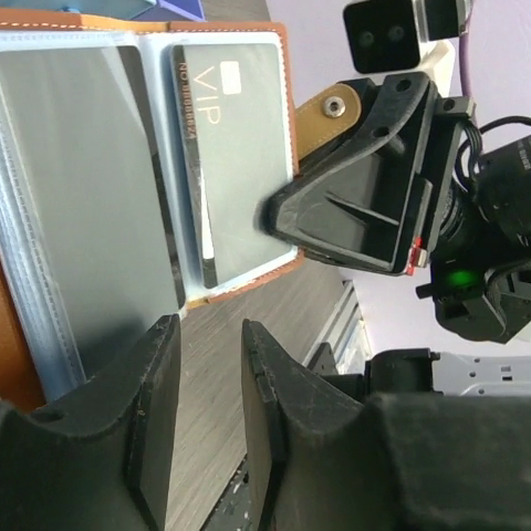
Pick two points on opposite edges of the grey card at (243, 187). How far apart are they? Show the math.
Actual span ≈ 8.2 cm
Edges: (224, 45), (254, 268)
Span in pixels = √((254 − 224)² + (268 − 45)²) = 225 px
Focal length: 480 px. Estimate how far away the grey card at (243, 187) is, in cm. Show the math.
Distance from the camera = focal length × actual span ÷ span in pixels = 480 × 8.2 ÷ 225 = 17.5 cm
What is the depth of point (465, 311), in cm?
32.6
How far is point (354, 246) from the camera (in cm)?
22.7
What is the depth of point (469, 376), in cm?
47.1
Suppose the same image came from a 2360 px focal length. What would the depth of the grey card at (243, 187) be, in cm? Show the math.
Distance from the camera = focal length × actual span ÷ span in pixels = 2360 × 8.2 ÷ 225 = 86.0 cm
